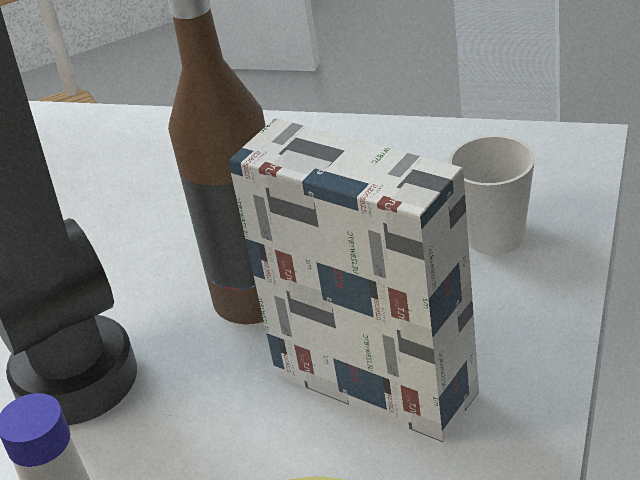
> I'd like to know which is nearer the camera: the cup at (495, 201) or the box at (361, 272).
The box
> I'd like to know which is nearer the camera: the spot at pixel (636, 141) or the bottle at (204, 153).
The bottle at (204, 153)
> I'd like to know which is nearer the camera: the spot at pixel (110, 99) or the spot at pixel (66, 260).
The spot at pixel (66, 260)
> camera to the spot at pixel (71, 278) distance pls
Approx. 89.9cm
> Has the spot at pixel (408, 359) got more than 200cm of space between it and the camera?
Nope
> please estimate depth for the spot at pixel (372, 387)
Approx. 90.2cm
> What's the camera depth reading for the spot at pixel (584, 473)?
Approx. 86.4cm
